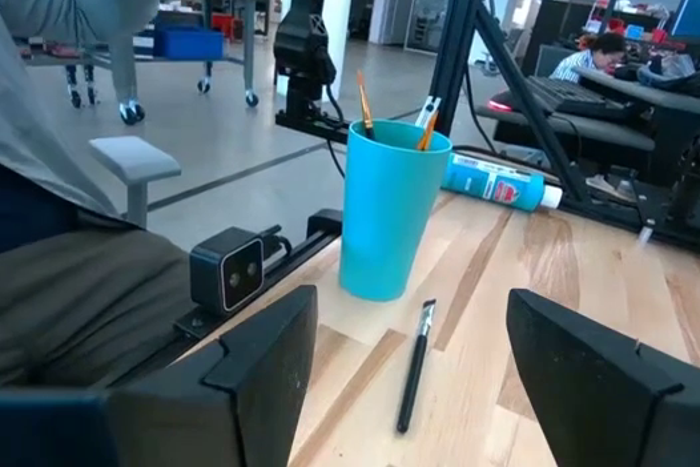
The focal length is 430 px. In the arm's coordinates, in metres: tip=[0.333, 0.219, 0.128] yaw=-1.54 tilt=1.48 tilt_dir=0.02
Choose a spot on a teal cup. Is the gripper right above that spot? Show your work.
Teal cup: pixel (386, 209)
Spot straight below the gripper: below the image
Error right in the image: about 0.007 m
Error up in the image: about 0.195 m
Image right, in the arm's axes = (cos(yaw), sin(yaw)) = (cos(-1.54), sin(-1.54)) = (0.031, -1.000)
Image up, in the arm's axes = (-sin(yaw), cos(yaw)) = (1.000, 0.031)
Move = error right * image right + error up * image up = 0.007 * (0.031, -1.000) + 0.195 * (1.000, 0.031) = (0.195, -0.001) m
Goal = tip + move = (0.333, 0.219) + (0.195, -0.001) = (0.528, 0.218) m
Distance to move = sqrt(0.195^2 + (-0.001)^2) = 0.195 m
Lined up (within 0.02 m)? 0.195 >= 0.02, so no
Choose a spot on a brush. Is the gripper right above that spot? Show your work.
Brush: pixel (414, 367)
Spot straight below the gripper: below the image
Error right in the image: about 0.036 m
Error up in the image: about 0.127 m
Image right, in the arm's axes = (cos(yaw), sin(yaw)) = (cos(-1.54), sin(-1.54)) = (0.031, -1.000)
Image up, in the arm's axes = (-sin(yaw), cos(yaw)) = (1.000, 0.031)
Move = error right * image right + error up * image up = 0.036 * (0.031, -1.000) + 0.127 * (1.000, 0.031) = (0.128, -0.032) m
Goal = tip + move = (0.333, 0.219) + (0.128, -0.032) = (0.461, 0.187) m
Distance to move = sqrt(0.128^2 + (-0.032)^2) = 0.132 m
Lined up (within 0.02 m)? 0.132 >= 0.02, so no
